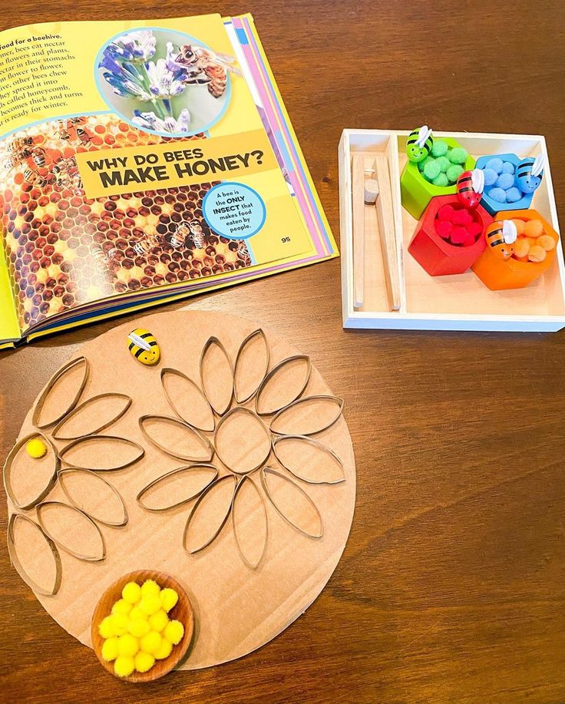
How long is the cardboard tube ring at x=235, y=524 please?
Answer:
60 mm
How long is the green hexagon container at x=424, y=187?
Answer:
60 mm
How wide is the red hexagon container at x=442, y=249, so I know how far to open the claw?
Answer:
47 mm
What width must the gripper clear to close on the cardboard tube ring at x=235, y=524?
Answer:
23 mm
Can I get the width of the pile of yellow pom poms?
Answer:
56 mm
